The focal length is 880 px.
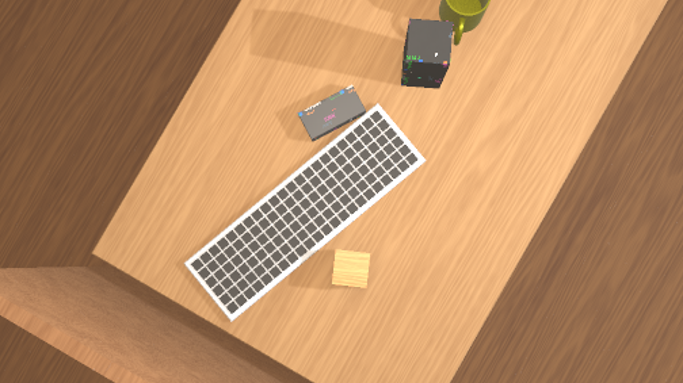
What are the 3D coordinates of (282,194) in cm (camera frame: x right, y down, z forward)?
(-10.1, 0.5, 151.1)

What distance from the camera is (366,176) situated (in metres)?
1.51

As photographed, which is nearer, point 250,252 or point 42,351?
point 250,252

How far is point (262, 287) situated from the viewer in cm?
149.9

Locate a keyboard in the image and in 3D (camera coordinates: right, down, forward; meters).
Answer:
(304, 211), at (-0.064, 0.035, 1.511)

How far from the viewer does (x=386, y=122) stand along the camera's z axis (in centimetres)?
151.6

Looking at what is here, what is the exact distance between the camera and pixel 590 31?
1.54 metres

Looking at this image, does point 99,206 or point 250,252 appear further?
point 99,206

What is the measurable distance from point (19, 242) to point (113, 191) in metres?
0.28

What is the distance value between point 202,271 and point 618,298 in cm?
122.9

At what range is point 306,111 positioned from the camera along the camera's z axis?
4.940 feet

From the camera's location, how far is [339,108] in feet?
4.94

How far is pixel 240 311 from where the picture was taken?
1500mm

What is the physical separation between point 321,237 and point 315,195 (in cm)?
7.3

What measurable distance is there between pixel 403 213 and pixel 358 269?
0.14 m

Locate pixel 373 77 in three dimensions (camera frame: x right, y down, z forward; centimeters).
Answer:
(5.6, -19.8, 154.0)

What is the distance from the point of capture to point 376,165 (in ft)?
4.96

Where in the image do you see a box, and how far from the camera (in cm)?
(426, 53), 134.7 cm
